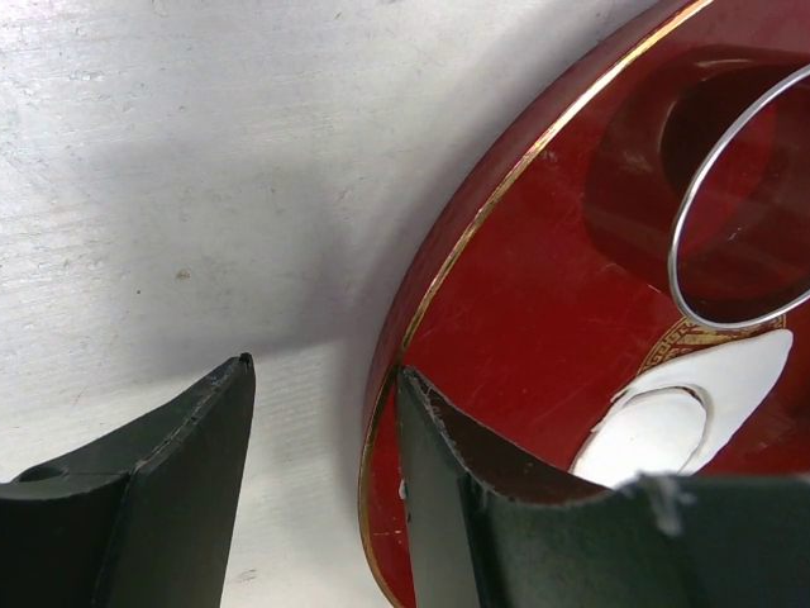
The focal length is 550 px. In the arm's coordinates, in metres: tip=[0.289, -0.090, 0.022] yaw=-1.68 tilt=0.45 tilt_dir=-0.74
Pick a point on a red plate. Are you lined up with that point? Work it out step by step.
Red plate: pixel (527, 323)
Where the gripper would land: (308, 342)
Gap right in the image ≈ 0.070 m
Gap up in the image ≈ -0.001 m
Image right, in the arm's axes = (cos(yaw), sin(yaw)) = (cos(-1.68), sin(-1.68)) = (-0.109, -0.994)
Image up, in the arm's axes = (-sin(yaw), cos(yaw)) = (0.994, -0.109)
Move = gap right · image right + gap up · image up = 0.070 · (-0.109, -0.994) + (-0.001) · (0.994, -0.109) = (-0.009, -0.069) m
Goal = tip + move = (0.289, -0.090) + (-0.009, -0.069) = (0.280, -0.159) m
Distance to move = √((-0.009)² + (-0.069)²) = 0.070 m
Lined up (within 0.02 m)? 0.070 ≥ 0.02, so no
